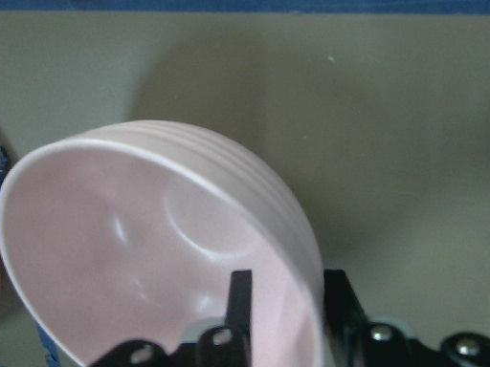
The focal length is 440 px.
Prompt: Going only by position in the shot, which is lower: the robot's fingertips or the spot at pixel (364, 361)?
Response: the spot at pixel (364, 361)

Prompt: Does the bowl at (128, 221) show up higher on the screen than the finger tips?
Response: yes

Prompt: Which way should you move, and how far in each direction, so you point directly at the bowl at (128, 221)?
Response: 65 millimetres to the left; 21 millimetres up

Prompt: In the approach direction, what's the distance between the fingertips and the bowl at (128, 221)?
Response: 27 millimetres

